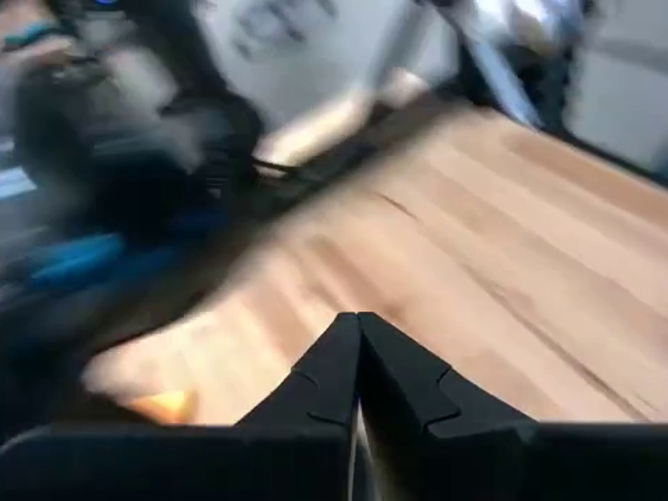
Looking at this photo, is the spot at [294, 247] or the spot at [544, 375] farther from where the picture was taken?
Answer: the spot at [294, 247]
Depth of the spot at [411, 253] from the viewer?
Answer: 21 inches
The spot at [281, 269] further away than the spot at [629, 402]? Answer yes or no.
Answer: yes
Which object, the spot at [486, 269] or the spot at [235, 469], has more distance to the camera?
Answer: the spot at [486, 269]
I'd like to know the distance between the spot at [486, 269] and the spot at [411, 253].
Answer: 3 inches
